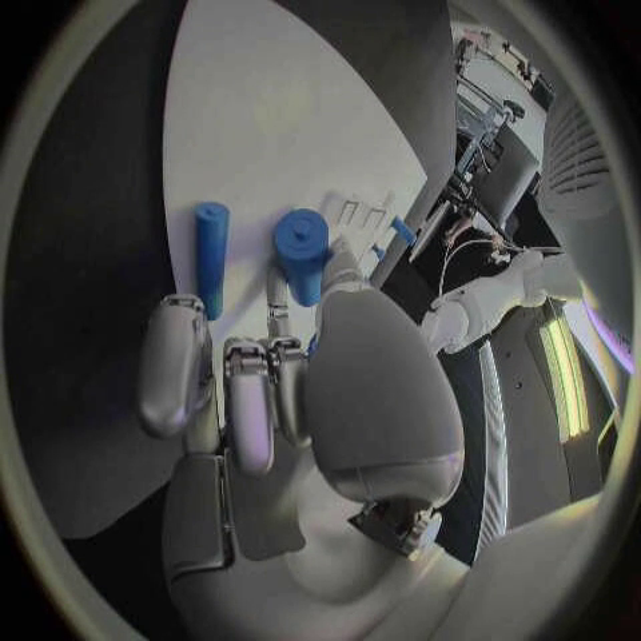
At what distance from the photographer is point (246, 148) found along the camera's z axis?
0.062 m

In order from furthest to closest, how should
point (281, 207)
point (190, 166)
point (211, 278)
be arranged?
point (281, 207)
point (211, 278)
point (190, 166)

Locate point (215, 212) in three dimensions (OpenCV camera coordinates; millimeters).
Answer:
(-40, -34, 60)

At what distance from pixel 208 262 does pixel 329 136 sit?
8.9 cm

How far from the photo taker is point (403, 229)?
238 millimetres

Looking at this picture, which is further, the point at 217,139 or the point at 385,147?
the point at 385,147

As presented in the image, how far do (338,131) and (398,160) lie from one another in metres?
0.113

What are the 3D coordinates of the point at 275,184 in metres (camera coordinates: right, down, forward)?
(-0.022, -0.058, 0.086)

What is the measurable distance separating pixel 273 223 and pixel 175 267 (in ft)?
0.194

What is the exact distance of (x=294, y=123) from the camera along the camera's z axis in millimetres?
68

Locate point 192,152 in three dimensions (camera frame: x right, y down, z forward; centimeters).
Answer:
(-4.7, -5.1, 4.8)

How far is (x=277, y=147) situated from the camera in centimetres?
7.2

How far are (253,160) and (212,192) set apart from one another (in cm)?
2.2

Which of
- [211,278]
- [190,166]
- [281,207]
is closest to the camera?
[190,166]

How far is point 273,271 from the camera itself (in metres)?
0.125

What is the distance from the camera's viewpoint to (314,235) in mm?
106

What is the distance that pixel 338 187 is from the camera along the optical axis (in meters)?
0.123

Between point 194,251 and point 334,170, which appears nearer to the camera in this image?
point 194,251

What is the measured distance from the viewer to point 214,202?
0.067 m

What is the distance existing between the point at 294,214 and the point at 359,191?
0.076 m

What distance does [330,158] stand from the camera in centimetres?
9.9

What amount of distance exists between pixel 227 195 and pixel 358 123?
0.311 feet
